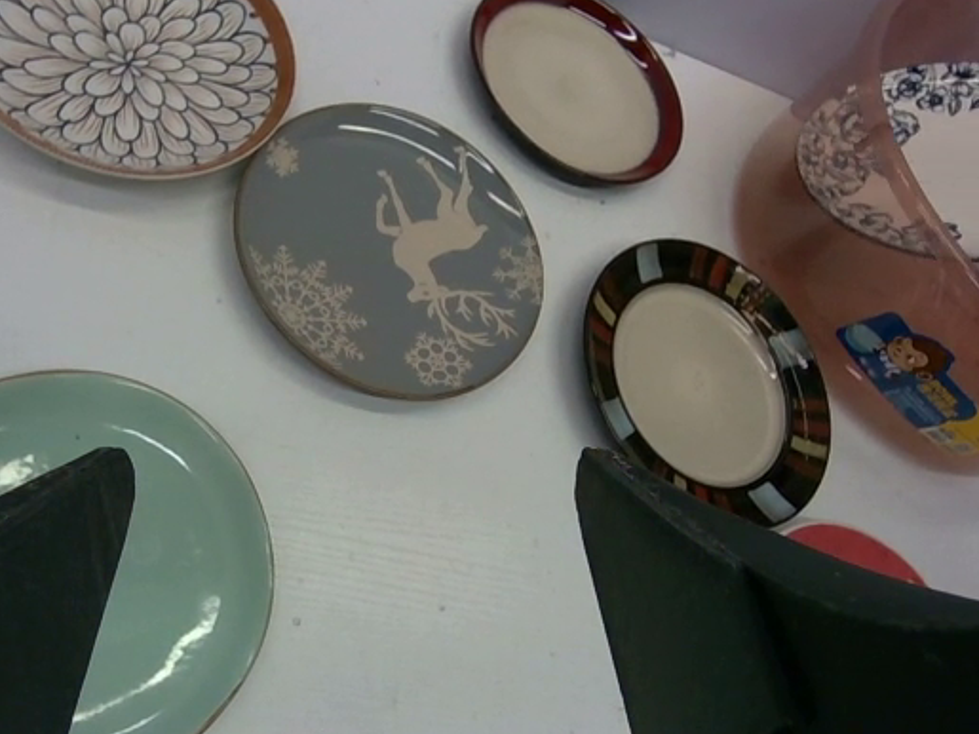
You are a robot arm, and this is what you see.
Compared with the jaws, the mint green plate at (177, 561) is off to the left.
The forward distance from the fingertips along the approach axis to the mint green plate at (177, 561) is 3.3 in.
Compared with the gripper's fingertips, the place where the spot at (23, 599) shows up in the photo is lower.
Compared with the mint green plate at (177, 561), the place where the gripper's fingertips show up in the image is higher.
